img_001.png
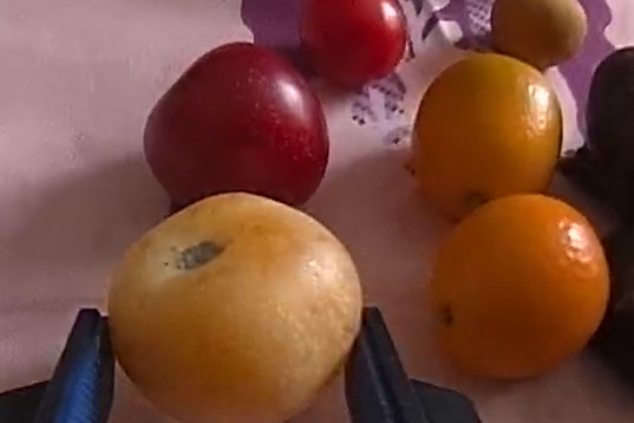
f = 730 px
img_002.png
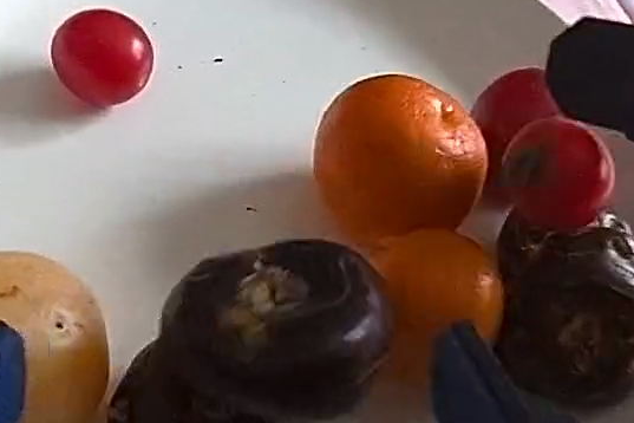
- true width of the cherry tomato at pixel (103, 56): 3cm
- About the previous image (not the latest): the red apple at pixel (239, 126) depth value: 14cm
